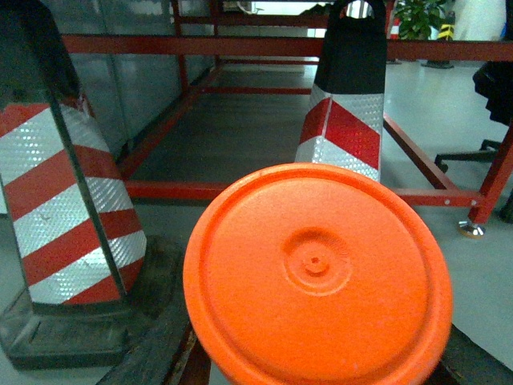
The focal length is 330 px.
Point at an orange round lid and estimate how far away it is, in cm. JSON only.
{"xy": [317, 284], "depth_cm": 6.4}
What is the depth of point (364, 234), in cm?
6.4
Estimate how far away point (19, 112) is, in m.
0.507
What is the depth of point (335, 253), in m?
0.065
